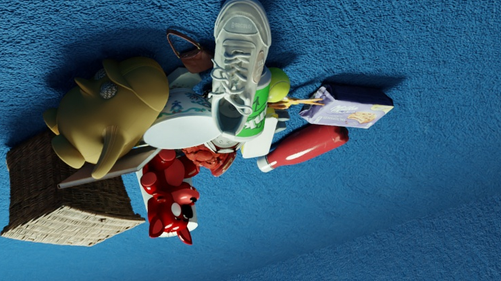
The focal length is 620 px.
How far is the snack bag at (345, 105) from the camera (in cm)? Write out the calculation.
Edges: (312, 96), (393, 104)
Physical size parallel to the image plane ~ 17.5 cm
Size in the image = sqrt((393 - 312)**2 + (104 - 96)**2) = 81 px
Depth = focal length * physical size / size in the image = 620 * 17.5 / 81 = 134.0 cm
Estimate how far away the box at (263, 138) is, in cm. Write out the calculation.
Edges: (274, 110), (242, 157)
Physical size parallel to the image plane ~ 12.3 cm
Size in the image = sqrt((274 - 242)**2 + (157 - 110)**2) = 57 px
Depth = focal length * physical size / size in the image = 620 * 12.3 / 57 = 133.8 cm
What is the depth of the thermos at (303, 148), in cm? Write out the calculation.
Edges: (257, 166), (346, 128)
Physical size parallel to the image plane ~ 23.1 cm
Size in the image = sqrt((346 - 257)**2 + (166 - 128)**2) = 97 px
Depth = focal length * physical size / size in the image = 620 * 23.1 / 97 = 147.6 cm
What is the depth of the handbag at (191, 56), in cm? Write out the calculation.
Edges: (168, 28), (207, 70)
Physical size parallel to the image plane ~ 9.3 cm
Size in the image = sqrt((207 - 168)**2 + (70 - 28)**2) = 57 px
Depth = focal length * physical size / size in the image = 620 * 9.3 / 57 = 101.2 cm
